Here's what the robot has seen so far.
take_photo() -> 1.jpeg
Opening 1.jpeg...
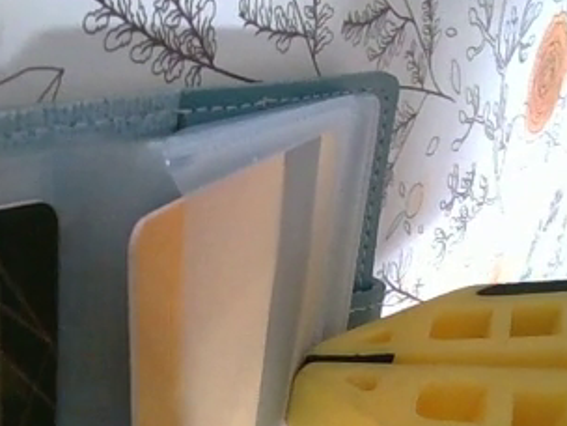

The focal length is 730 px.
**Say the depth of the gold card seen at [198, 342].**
The gold card seen at [198, 342] is at a depth of 88 mm.

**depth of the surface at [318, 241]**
The distance between the lens and the surface at [318, 241] is 120 mm.

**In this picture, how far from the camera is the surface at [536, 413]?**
From the viewpoint of this photo, the surface at [536, 413] is 109 mm away.

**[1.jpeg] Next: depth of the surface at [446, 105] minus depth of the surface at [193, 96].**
With the surface at [193, 96] set to zero depth, the surface at [446, 105] sits at 82 mm.

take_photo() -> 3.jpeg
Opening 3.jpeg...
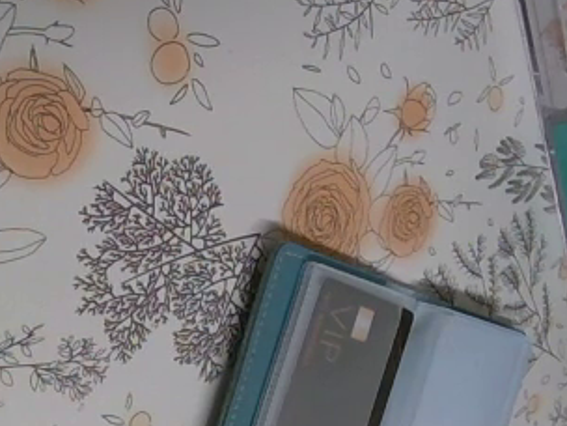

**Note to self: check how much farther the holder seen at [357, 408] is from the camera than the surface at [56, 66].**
Measured from the camera, the holder seen at [357, 408] sits behind the surface at [56, 66] by 75 mm.

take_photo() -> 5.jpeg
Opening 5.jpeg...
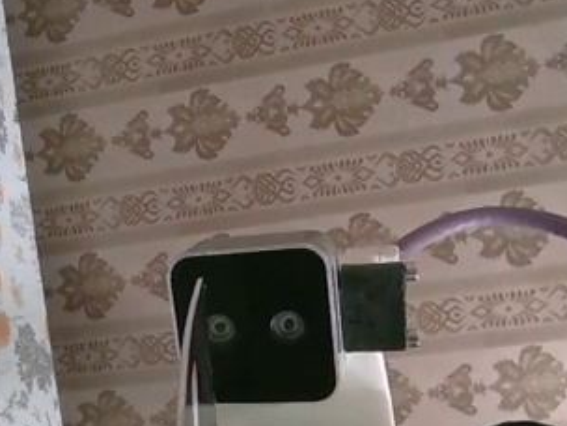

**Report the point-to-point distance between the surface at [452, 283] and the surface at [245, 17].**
The straight-line distance between the surface at [452, 283] and the surface at [245, 17] is 316 mm.

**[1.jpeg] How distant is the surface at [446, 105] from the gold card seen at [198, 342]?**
Between the gold card seen at [198, 342] and the surface at [446, 105], the distance is 117 mm.

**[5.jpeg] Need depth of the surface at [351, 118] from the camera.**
The surface at [351, 118] appears at a camera distance of 706 mm.

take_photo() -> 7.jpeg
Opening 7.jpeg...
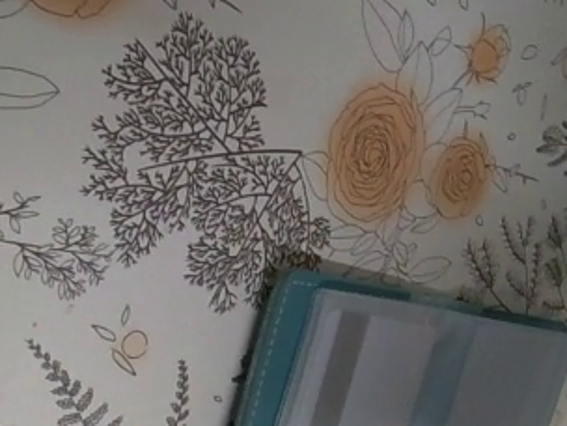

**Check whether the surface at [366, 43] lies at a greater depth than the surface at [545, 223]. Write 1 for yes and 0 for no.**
0

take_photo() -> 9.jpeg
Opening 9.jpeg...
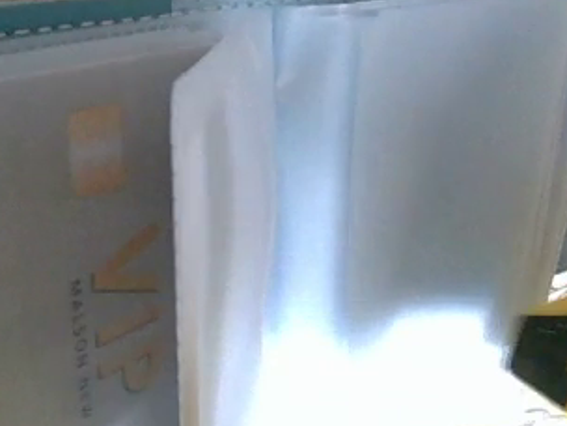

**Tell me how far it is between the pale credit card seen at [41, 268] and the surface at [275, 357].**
The actual distance between the pale credit card seen at [41, 268] and the surface at [275, 357] is close to 52 mm.

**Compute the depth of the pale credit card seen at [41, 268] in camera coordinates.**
From the viewpoint of this photo, the pale credit card seen at [41, 268] is 92 mm away.

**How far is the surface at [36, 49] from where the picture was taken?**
The scene depth at the surface at [36, 49] is 87 mm.

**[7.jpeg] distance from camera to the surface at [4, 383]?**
In camera coordinates, the surface at [4, 383] has a depth of 154 mm.

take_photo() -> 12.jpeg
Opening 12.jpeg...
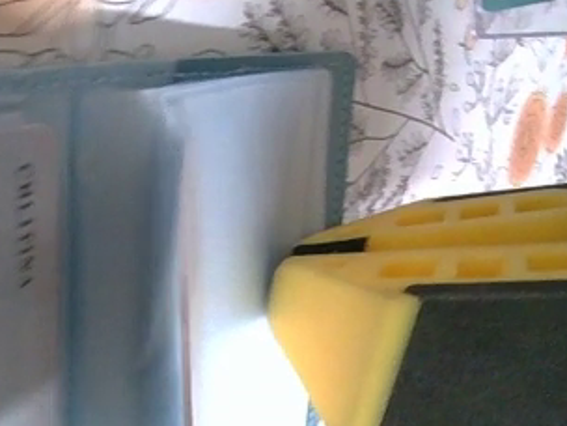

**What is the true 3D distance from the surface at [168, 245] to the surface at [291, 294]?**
A string stretched from the surface at [168, 245] to the surface at [291, 294] would measure 32 mm.

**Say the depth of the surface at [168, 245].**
From the viewpoint of this photo, the surface at [168, 245] is 123 mm away.

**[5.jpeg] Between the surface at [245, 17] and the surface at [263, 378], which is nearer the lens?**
When the surface at [263, 378] and the surface at [245, 17] are compared by distance to the camera, the closer is the surface at [263, 378].

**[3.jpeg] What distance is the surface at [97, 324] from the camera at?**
The estimated depth of the surface at [97, 324] from the camera is 192 mm.

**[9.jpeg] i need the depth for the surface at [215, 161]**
The distance from the camera to the surface at [215, 161] is 101 mm.

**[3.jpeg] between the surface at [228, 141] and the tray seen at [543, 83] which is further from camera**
Between the surface at [228, 141] and the tray seen at [543, 83], the more distant from the lens is the tray seen at [543, 83].

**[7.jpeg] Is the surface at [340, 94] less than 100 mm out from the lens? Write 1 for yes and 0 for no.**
0

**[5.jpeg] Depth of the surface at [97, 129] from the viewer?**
From where the picture was taken, the surface at [97, 129] is about 722 mm away.

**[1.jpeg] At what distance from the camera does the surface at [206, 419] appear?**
The surface at [206, 419] is at a depth of 95 mm.

